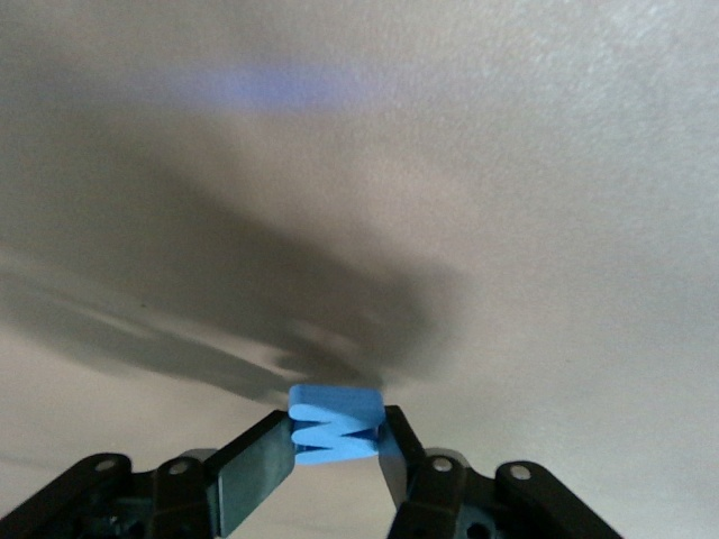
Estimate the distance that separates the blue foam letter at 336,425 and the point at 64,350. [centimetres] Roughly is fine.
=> about 9 cm
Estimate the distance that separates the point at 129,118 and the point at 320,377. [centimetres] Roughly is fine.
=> about 10 cm
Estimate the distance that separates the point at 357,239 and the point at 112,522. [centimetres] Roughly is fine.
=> about 8 cm
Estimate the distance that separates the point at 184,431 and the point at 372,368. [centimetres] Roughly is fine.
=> about 9 cm
